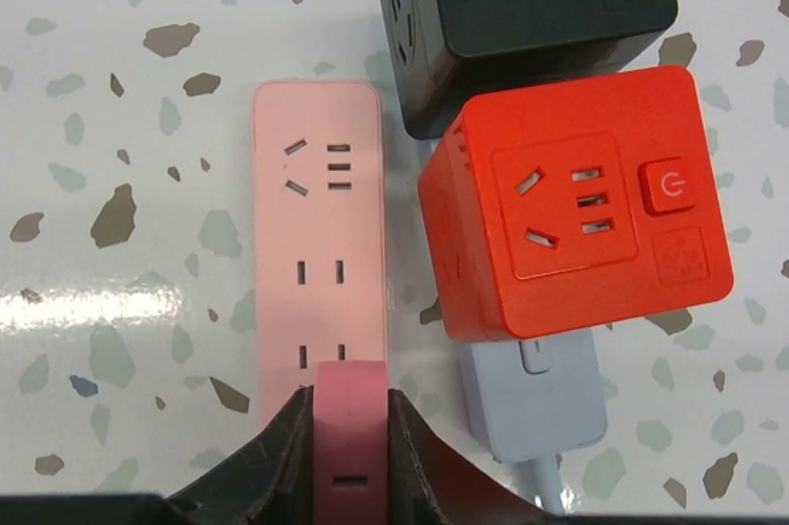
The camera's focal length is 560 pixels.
Grasp planning: width of the red cube socket, in m?
0.077 m
How much distance separates the camera from the pink power strip located at [318, 130], in m?
0.186 m
depth of the red cube socket
(in m)
0.131 m
Say the depth of the plug located at [463, 43]. (in m)
0.130 m
